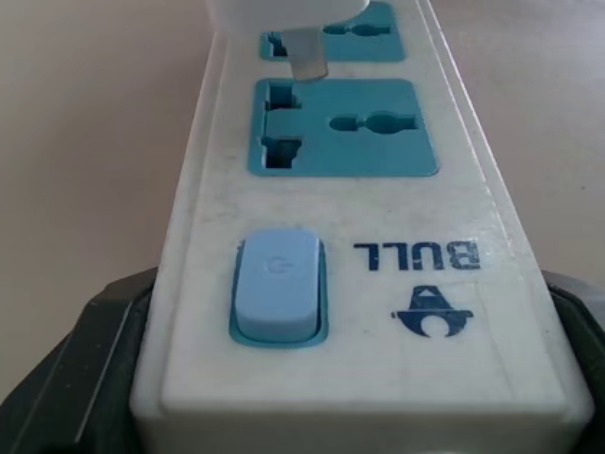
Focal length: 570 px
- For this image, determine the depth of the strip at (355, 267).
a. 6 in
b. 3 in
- b. 3 in
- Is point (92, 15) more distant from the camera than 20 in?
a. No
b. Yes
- a. No
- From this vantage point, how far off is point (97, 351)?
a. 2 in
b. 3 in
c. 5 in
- b. 3 in
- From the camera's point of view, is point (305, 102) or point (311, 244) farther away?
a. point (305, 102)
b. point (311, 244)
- a. point (305, 102)
